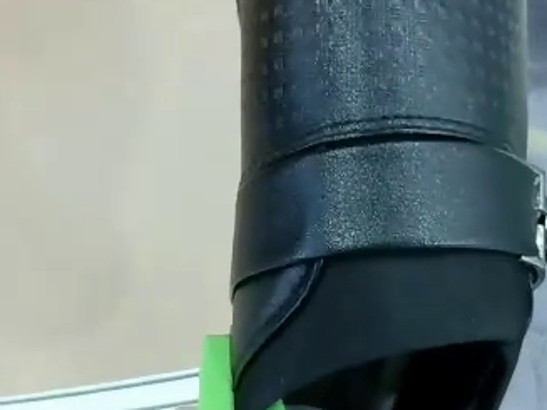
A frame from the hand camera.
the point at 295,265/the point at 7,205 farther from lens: the point at 7,205
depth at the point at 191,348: 41.9 cm
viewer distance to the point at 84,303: 41.3 cm
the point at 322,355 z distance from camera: 10.4 cm
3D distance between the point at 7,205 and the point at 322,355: 35.2 cm
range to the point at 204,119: 37.6 cm
